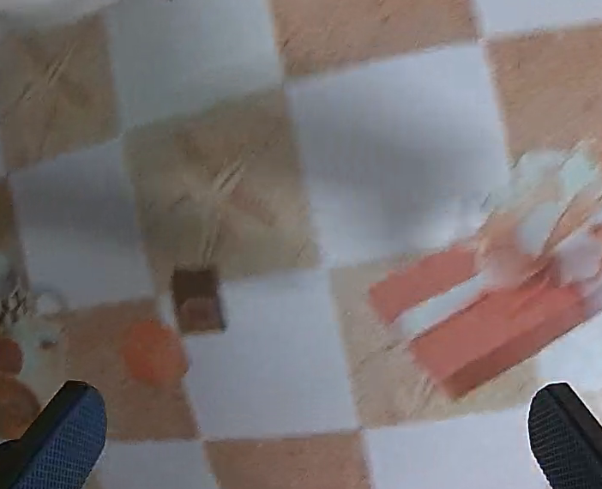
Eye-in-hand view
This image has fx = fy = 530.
From where the picture was taken, pixel (163, 144) is about 185 millimeters away.
From where the picture was taken, pixel (76, 291) is about 207 millimeters away.
From where the picture was taken, pixel (413, 209) is about 170 millimeters away.
From where the picture was taken, pixel (547, 293) is about 165 millimeters away.
From where the picture was taken, pixel (228, 98) is about 176 millimeters away.
